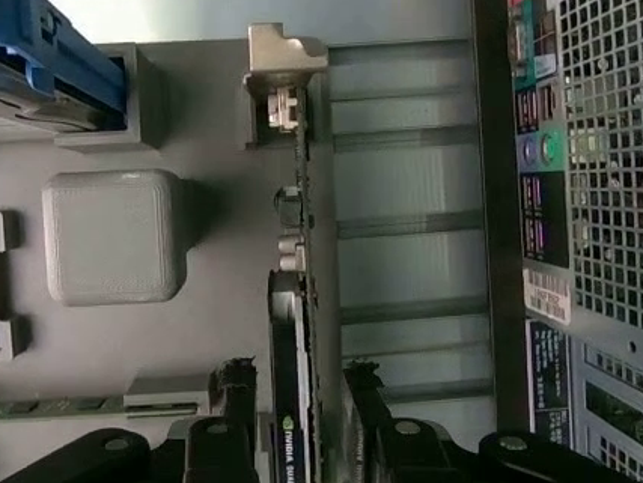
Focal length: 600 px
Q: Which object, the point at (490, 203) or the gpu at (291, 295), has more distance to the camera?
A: The point at (490, 203).
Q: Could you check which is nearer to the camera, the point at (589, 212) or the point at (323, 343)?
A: The point at (589, 212).
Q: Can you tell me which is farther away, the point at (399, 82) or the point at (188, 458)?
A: The point at (399, 82).
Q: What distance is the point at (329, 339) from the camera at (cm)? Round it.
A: About 28 cm.
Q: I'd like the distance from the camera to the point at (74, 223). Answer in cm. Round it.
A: About 12 cm.
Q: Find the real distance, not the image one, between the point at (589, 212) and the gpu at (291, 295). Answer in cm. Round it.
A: About 11 cm.
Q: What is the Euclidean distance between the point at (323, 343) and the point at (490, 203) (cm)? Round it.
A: About 10 cm.
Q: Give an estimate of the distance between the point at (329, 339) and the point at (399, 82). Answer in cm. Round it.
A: About 12 cm.
